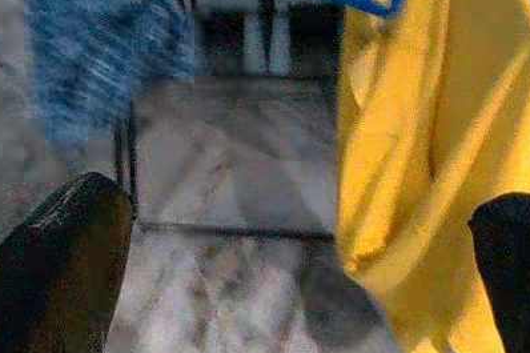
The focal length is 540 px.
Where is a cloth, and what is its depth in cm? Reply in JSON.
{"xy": [112, 31], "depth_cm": 51.9}
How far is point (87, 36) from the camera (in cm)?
51.1
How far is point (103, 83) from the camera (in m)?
0.538
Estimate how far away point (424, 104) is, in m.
0.506
